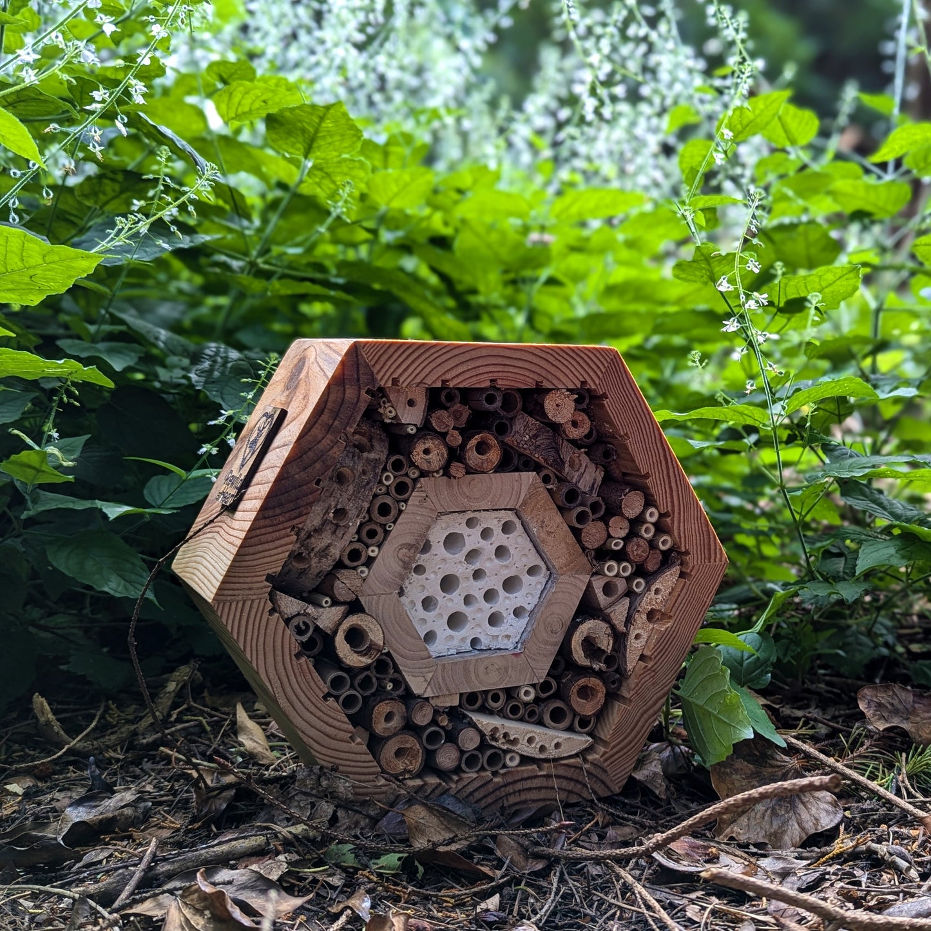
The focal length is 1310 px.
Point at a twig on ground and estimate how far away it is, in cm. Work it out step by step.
Position in the image: (700, 817)
Edge pixels: (529, 851), (837, 778)
Size in pixels = √((837 − 529)² + (851 − 778)²) = 317 px
Physical size ≈ 14.8 cm
Depth = focal length × physical size / size in pixels = 1310 × 14.8 / 317 = 61.2 cm
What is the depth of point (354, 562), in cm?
67.6
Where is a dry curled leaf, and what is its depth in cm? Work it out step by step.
Position in the image: (770, 811)
Edge pixels: (719, 763), (817, 832)
Size in pixels = √((817 − 719)² + (832 − 763)²) = 120 px
Physical size ≈ 6.3 cm
Depth = focal length × physical size / size in pixels = 1310 × 6.3 / 120 = 68.8 cm
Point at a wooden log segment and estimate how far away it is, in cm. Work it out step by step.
Position in the image: (335, 511)
Edge pixels: (290, 593), (378, 427)
Size in pixels = √((378 − 290)² + (593 − 427)²) = 188 px
Physical size ≈ 9.5 cm
Depth = focal length × physical size / size in pixels = 1310 × 9.5 / 188 = 66.2 cm
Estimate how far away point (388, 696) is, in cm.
68.9
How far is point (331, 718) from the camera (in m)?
0.67
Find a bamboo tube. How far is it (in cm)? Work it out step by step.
Position in the image: (359, 640)
Edge pixels: (346, 665), (370, 614)
Size in pixels = √((370 − 346)² + (665 − 614)²) = 56 px
Physical size ≈ 2.9 cm
Depth = focal length × physical size / size in pixels = 1310 × 2.9 / 56 = 67.8 cm
